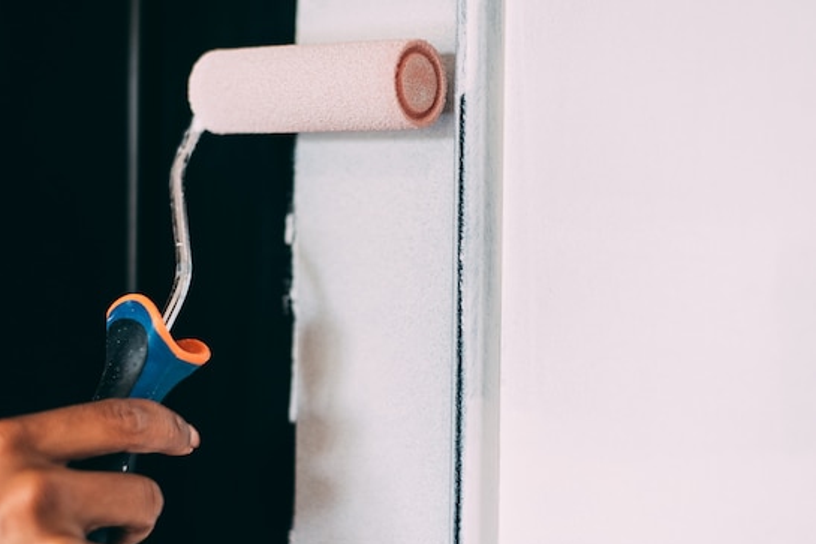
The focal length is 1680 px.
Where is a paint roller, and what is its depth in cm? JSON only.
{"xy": [259, 107], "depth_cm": 74.5}
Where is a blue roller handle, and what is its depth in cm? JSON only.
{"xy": [141, 369], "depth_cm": 67.6}
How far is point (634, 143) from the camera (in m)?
0.69
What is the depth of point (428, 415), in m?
0.79
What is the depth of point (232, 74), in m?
0.74
